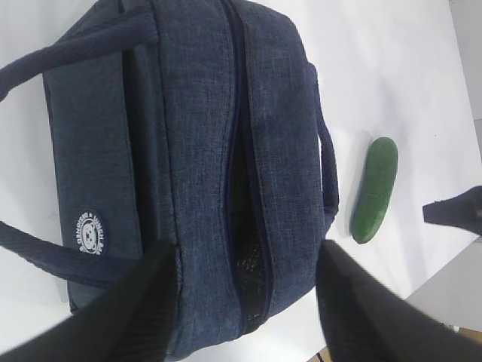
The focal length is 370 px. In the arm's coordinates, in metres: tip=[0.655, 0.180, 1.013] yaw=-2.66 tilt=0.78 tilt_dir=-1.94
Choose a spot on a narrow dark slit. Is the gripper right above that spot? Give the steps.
Narrow dark slit: pixel (242, 189)
Where the gripper would land: (67, 231)
Error right in the image ~ 0.063 m
Error up in the image ~ 0.032 m
Image right, in the arm's axes = (cos(yaw), sin(yaw)) = (cos(-2.66), sin(-2.66)) = (-0.886, -0.463)
Image up, in the arm's axes = (-sin(yaw), cos(yaw)) = (0.463, -0.886)
Move = error right * image right + error up * image up = 0.063 * (-0.886, -0.463) + 0.032 * (0.463, -0.886) = (-0.041, -0.058) m
Goal = tip + move = (0.655, 0.180) + (-0.041, -0.058) = (0.614, 0.122) m
Distance to move = sqrt((-0.041)**2 + (-0.058)**2) = 0.071 m
Lined up (within 0.02 m)? 0.071 >= 0.02, so no
